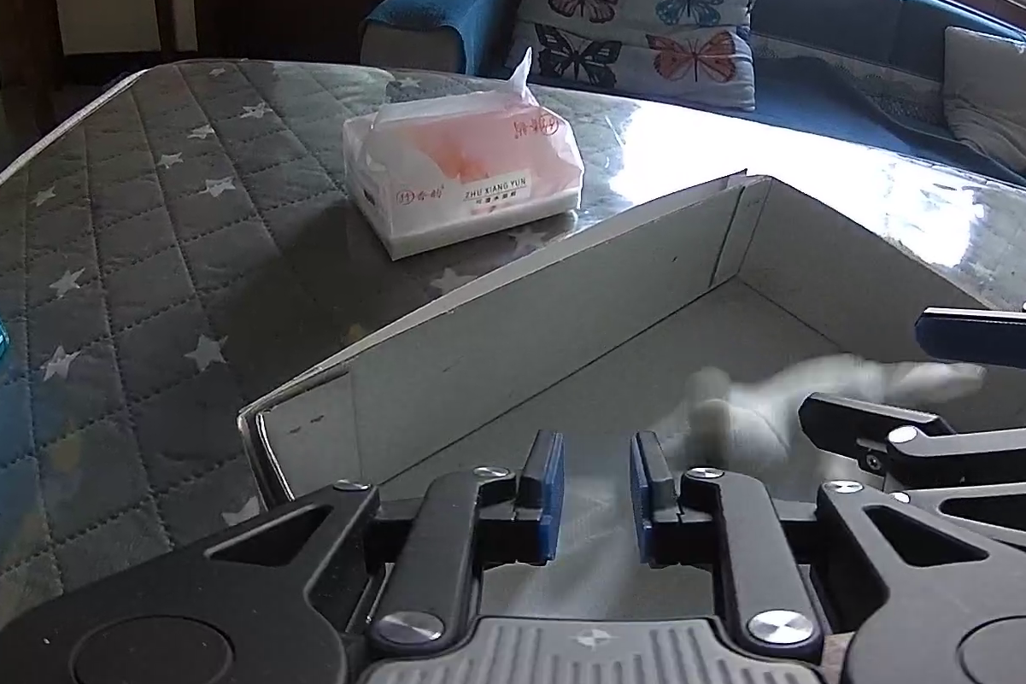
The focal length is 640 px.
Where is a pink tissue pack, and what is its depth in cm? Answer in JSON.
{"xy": [442, 171], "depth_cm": 30.8}
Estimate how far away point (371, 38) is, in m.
1.10
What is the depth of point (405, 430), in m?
0.21
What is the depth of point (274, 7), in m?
1.94
